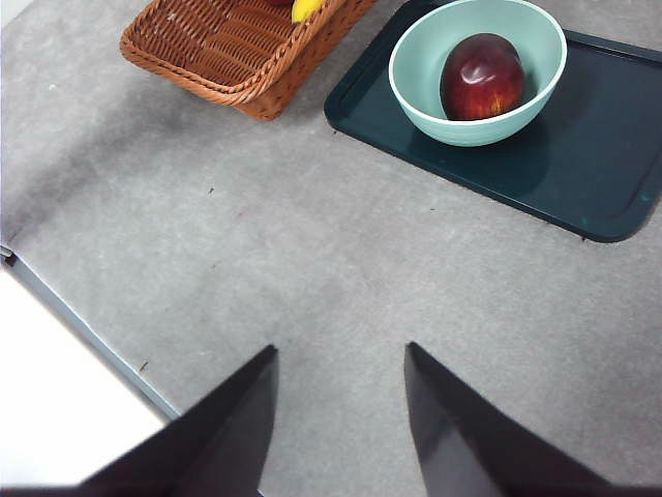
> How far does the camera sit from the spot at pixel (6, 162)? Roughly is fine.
20 in
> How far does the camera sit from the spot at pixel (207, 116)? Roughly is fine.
18 in
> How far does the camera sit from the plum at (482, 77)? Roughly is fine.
13 in
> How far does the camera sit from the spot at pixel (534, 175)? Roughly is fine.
13 in
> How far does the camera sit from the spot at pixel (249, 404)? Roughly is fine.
4 in
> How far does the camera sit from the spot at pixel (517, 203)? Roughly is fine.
13 in
